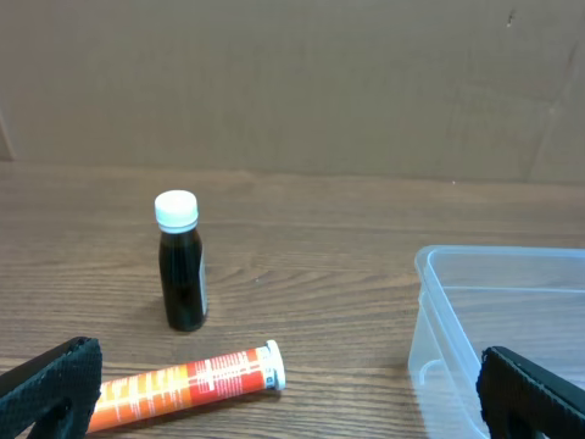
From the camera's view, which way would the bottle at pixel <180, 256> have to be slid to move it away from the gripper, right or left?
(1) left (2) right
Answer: (1) left
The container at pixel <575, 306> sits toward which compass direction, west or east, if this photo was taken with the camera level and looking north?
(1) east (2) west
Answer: (1) east
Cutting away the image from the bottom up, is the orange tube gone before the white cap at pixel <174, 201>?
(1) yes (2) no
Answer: (1) yes
